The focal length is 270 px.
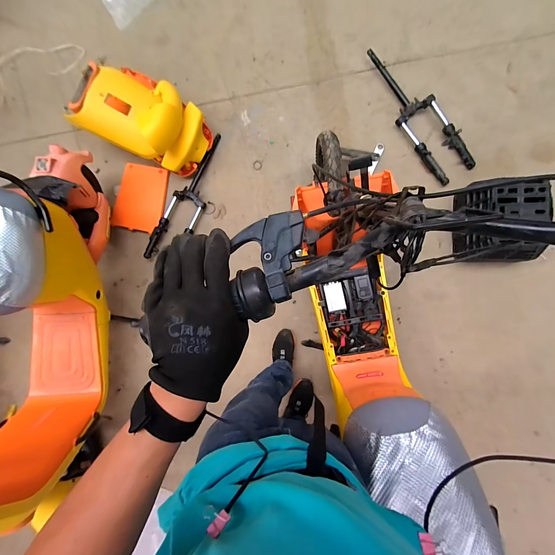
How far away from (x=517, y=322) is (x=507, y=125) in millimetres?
868

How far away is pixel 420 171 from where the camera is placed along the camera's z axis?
4.008ft

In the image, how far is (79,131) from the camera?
4.521 ft

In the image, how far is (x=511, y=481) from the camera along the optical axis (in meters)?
1.156

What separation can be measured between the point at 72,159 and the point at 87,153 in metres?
0.093

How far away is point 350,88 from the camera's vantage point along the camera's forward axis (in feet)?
4.238

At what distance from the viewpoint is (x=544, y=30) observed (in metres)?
1.203

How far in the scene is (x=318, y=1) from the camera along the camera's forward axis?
132.2cm

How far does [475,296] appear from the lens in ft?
3.968

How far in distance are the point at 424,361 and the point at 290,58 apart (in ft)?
5.163

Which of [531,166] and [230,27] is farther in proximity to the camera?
[230,27]

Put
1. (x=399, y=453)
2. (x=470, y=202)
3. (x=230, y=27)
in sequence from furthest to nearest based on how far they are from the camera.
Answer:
(x=230, y=27) → (x=470, y=202) → (x=399, y=453)

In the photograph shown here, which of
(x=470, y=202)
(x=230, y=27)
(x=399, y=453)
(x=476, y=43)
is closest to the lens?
(x=399, y=453)

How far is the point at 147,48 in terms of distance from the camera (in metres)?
1.429

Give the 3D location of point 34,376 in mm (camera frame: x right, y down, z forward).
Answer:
(-973, 398, 1081)

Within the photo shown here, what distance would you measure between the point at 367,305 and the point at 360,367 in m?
0.230

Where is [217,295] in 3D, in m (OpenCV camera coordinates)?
(-0.054, 0.017, 0.244)

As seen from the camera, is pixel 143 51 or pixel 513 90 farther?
pixel 143 51

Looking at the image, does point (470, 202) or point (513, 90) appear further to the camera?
point (513, 90)

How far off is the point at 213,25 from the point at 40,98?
1.035 m

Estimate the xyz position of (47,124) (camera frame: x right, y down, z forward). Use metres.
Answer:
(-1.305, -0.869, 1.532)

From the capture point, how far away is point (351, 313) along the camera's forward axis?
1017mm

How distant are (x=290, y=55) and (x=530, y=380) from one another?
1844mm
